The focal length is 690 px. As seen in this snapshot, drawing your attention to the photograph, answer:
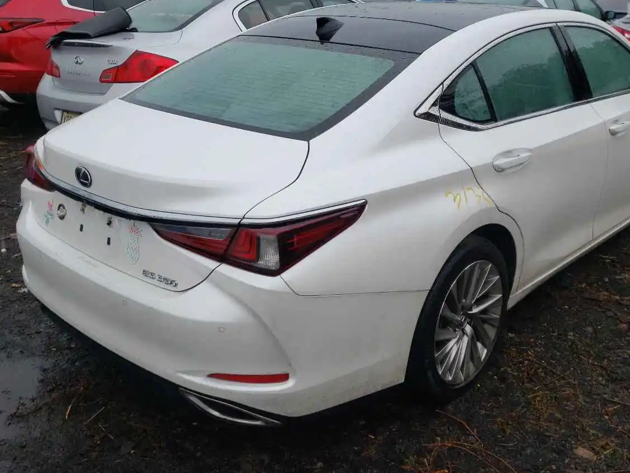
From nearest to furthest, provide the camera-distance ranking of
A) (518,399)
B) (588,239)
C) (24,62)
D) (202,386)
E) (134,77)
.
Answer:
(202,386), (518,399), (588,239), (134,77), (24,62)

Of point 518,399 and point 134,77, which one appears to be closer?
point 518,399

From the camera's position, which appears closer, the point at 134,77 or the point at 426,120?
the point at 426,120

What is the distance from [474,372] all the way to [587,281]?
1453 mm

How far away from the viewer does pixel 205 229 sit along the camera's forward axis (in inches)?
84.7

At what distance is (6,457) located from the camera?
2687mm

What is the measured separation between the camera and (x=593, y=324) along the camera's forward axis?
3.55m

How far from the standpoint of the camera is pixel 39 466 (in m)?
2.63

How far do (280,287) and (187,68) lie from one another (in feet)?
5.28

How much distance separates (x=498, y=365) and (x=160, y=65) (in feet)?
11.9

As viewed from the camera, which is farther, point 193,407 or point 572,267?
point 572,267

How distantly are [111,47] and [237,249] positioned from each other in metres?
4.10

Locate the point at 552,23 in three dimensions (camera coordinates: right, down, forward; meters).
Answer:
(1.22, -1.10, 3.43)

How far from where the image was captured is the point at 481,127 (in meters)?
2.82

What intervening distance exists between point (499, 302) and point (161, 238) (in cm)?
152

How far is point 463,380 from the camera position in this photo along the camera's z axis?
2.89m

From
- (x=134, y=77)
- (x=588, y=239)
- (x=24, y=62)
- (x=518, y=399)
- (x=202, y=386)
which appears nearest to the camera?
(x=202, y=386)

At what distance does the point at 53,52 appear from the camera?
600cm

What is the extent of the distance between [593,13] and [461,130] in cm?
767

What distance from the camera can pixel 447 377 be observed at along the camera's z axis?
2.78 m

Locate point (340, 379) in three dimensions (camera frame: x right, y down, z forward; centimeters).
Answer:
(9, 48, 233)

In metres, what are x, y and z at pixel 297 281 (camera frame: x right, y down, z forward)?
(-0.05, 0.14, 2.11)

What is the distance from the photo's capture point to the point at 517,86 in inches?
122
